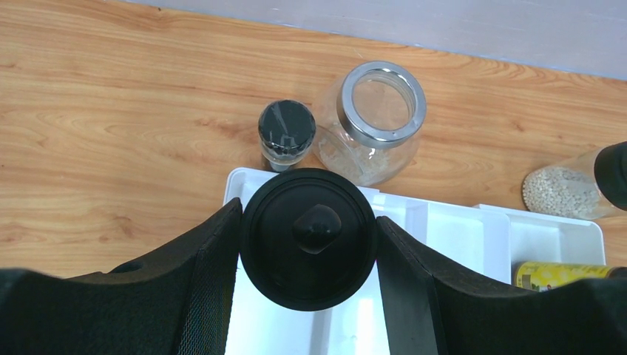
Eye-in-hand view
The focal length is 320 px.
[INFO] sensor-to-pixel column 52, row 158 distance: 29.5 centimetres.
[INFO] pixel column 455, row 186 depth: 35.0 centimetres.
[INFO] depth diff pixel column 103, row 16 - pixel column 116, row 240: 5.0 centimetres.
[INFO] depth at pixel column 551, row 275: 27.7 centimetres.
